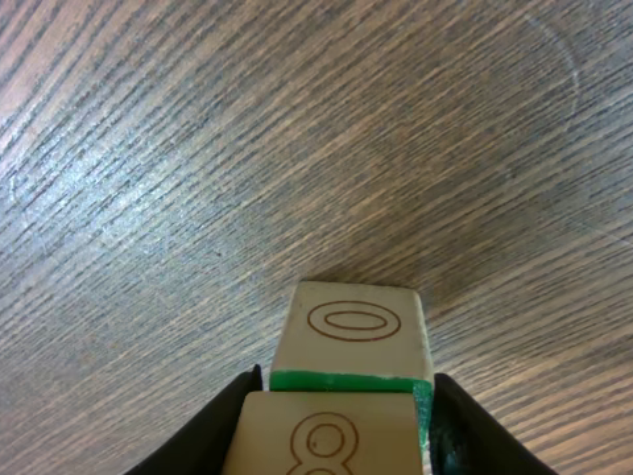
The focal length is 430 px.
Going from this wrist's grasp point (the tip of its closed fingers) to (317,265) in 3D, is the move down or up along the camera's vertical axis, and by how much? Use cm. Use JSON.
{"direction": "up", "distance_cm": 2.8}

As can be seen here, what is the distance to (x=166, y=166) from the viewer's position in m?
0.095

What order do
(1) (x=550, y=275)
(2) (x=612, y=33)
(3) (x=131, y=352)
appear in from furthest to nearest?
(3) (x=131, y=352) > (1) (x=550, y=275) > (2) (x=612, y=33)

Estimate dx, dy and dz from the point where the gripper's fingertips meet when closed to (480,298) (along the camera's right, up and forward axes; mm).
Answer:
(33, 20, 6)

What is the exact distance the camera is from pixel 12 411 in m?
0.138

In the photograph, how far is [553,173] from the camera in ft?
0.280

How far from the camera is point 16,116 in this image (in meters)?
0.095

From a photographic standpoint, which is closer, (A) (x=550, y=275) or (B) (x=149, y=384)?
(A) (x=550, y=275)

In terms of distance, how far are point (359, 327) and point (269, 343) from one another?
0.113ft

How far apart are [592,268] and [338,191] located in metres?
0.061

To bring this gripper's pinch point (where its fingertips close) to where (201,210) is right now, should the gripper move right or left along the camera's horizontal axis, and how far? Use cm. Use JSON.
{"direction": "left", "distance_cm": 3.2}

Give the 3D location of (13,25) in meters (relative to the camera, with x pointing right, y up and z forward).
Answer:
(-0.059, 0.041, 0.086)

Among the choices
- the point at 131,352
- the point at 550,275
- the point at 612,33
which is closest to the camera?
the point at 612,33

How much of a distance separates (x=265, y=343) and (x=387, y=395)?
4.6 cm

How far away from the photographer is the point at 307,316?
0.093m

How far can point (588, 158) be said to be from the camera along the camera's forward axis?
8.3 centimetres

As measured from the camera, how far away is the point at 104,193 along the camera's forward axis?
0.100 m

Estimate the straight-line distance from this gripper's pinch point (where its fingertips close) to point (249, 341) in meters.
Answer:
0.032

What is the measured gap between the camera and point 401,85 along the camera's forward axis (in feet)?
0.268

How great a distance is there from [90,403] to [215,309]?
2.23 inches

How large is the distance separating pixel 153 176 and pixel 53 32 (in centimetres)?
3.2

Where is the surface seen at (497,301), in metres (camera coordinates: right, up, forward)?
(0.044, -0.015, 0.100)

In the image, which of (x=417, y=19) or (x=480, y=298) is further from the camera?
(x=480, y=298)

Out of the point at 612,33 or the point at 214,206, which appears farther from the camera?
the point at 214,206

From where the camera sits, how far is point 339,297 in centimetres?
9.8

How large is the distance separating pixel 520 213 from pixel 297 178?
0.160ft

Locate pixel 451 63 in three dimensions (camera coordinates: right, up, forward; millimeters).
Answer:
(26, 33, 79)
